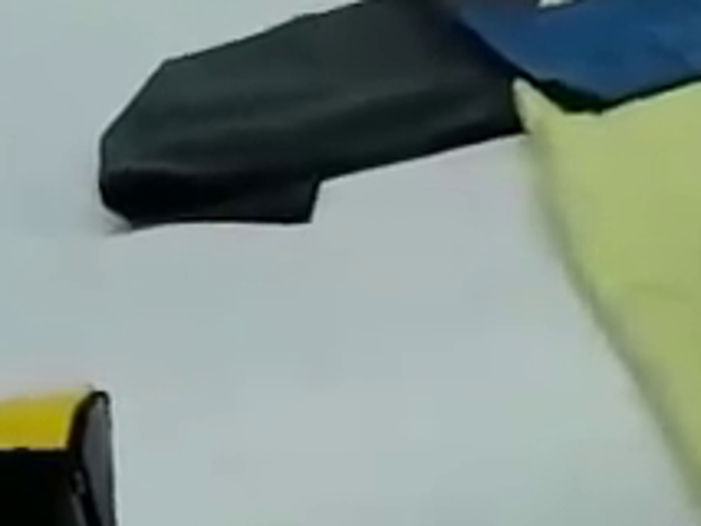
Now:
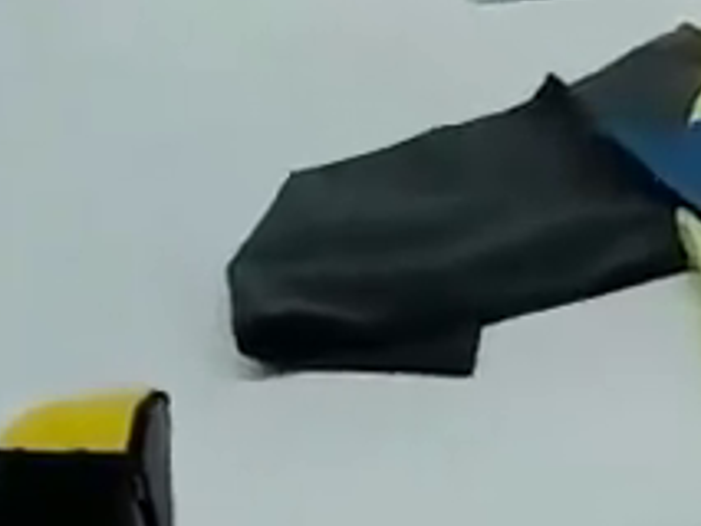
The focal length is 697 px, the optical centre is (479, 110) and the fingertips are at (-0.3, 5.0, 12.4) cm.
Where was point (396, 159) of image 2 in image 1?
[259, 44]
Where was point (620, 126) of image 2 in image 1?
[470, 11]
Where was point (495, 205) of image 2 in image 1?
[345, 80]
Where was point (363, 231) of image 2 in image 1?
[224, 105]
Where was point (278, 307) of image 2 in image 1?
[140, 168]
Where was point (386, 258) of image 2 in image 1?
[242, 125]
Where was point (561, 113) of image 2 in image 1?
[416, 1]
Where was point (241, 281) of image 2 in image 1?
[111, 149]
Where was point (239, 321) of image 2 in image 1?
[105, 181]
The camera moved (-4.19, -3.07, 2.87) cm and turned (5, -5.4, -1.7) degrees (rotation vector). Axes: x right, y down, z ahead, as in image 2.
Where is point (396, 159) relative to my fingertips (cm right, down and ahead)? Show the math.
Match in image 1: (259, 44)
Lens distortion: too large to triangulate
Depth ≈ 34.9 cm
Right of the camera = (x − centre x) × depth / focal length = (396 − 479) × 34.9 / 697 = -4.2 cm
Down from the camera = (y − centre y) × depth / focal length = (159 − 110) × 34.9 / 697 = 2.5 cm
Offset = (right, down, depth) − fingertips = (-4.2, 2.5, 34.9) − (-0.3, 5.0, 12.4) = (-3.9, -2.5, 22.5) cm
Between the fingers? no
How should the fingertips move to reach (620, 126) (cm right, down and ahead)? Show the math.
Match in image 1: (470, 11)
Lens distortion: small
Corrected for the turn = (470, 11) rotated by (-5, 5.4, 1.7) degrees = (538, 73)
Shift in x = 538 − 620 = -82 px
Pixels from centre = 538 − 479 = 59 px
Depth = (focal length × move right − pixels from centre × move ahead) / shift = (697 × (-4.19) − 59 × 2.87) / (-82) = (-2920.43 − 169.33) / (-82) = -3089.76 / (-82) = 37.7 cm
Right of the camera = (x − centre x) × depth / focal length = (620 − 479) × 37.7 / 697 = 7.6 cm
Down from the camera = (y − centre y) × depth / focal length = (126 − 110) × 37.7 / 697 = 0.9 cm
Offset = (right, down, depth) − fingertips = (7.6, 0.9, 37.7) − (-0.3, 5.0, 12.4) = (7.9, -4.1, 25.3) cm
Between the fingers? no
